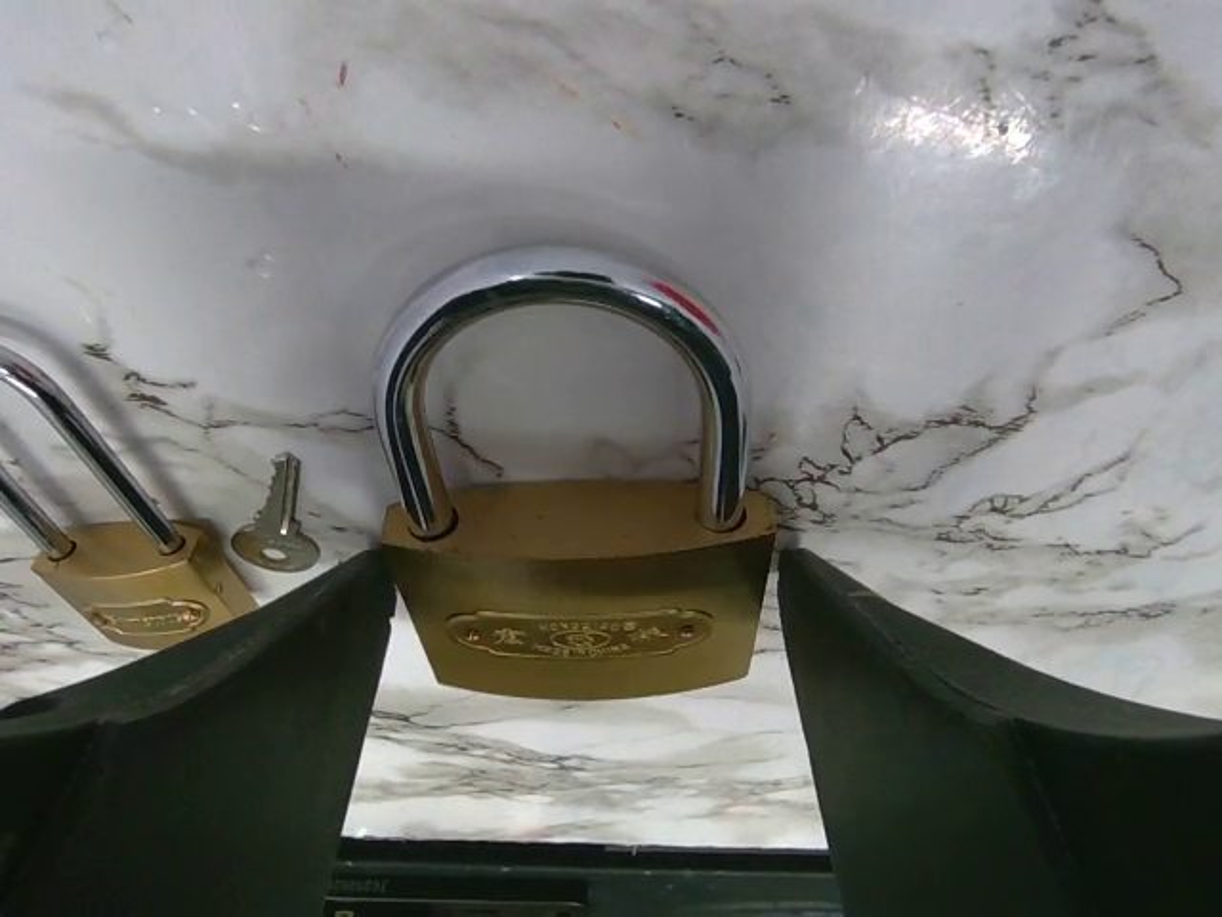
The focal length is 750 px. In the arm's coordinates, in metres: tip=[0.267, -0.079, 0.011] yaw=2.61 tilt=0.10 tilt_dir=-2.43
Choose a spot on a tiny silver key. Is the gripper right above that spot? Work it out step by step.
Tiny silver key: pixel (273, 543)
Spot straight below the gripper: (584, 561)
Gap right in the image ~ -0.060 m
Gap up in the image ~ 0.008 m
Image right, in the arm's axes = (cos(yaw), sin(yaw)) = (cos(2.61), sin(2.61)) = (-0.862, 0.507)
Image up, in the arm's axes = (-sin(yaw), cos(yaw)) = (-0.507, -0.862)
Move = gap right * image right + gap up * image up = -0.060 * (-0.862, 0.507) + 0.008 * (-0.507, -0.862) = (0.048, -0.037) m
Target = tip + move = (0.267, -0.079) + (0.048, -0.037) = (0.315, -0.116) m
Distance to move = sqrt(0.048**2 + (-0.037)**2) = 0.061 m
Lined up (within 0.02 m)? 0.061 >= 0.02, so no
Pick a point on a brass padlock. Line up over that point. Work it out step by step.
Brass padlock: pixel (562, 591)
Spot straight below the gripper: (584, 561)
Gap right in the image ~ -0.004 m
Gap up in the image ~ 0.013 m (as if seen from straight overhead; perspective puts the point's pixel below the landing spot)
Image right, in the arm's axes = (cos(yaw), sin(yaw)) = (cos(2.61), sin(2.61)) = (-0.862, 0.507)
Image up, in the arm's axes = (-sin(yaw), cos(yaw)) = (-0.507, -0.862)
Move = gap right * image right + gap up * image up = -0.004 * (-0.862, 0.507) + 0.013 * (-0.507, -0.862) = (-0.003, -0.013) m
Target = tip + move = (0.267, -0.079) + (-0.003, -0.013) = (0.264, -0.092) m
Distance to move = sqrt((-0.003)**2 + (-0.013)**2) = 0.013 m
Lined up to begin with (within 0.02 m)? 0.013 < 0.02, so yes
